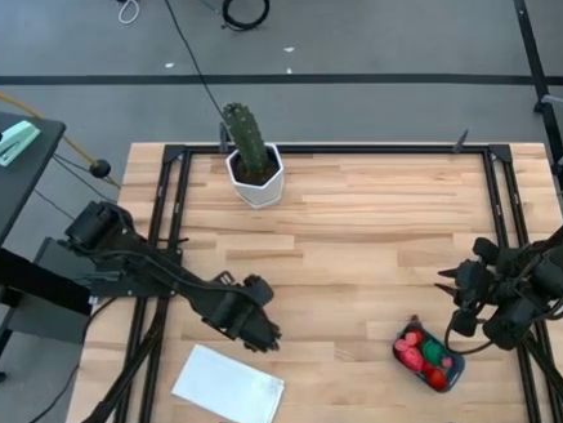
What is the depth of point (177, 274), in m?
0.678
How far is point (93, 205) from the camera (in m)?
0.672
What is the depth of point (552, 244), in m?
0.868
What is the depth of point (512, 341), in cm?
65.1
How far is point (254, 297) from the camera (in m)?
0.856
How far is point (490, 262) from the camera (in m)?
0.798
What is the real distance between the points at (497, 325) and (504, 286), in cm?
9.1
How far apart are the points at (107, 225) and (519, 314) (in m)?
0.681
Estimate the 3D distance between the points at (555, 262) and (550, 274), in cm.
2.1
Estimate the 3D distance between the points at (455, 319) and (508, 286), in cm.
11.1
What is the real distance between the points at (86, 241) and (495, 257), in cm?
73.0
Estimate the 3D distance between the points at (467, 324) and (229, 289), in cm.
43.2
